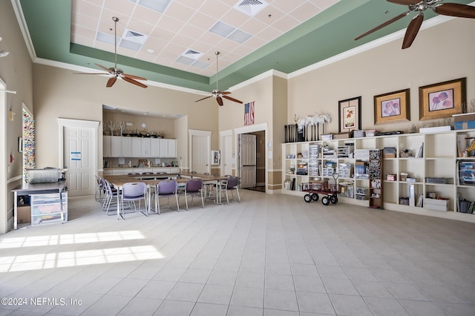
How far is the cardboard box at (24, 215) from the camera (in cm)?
459.8
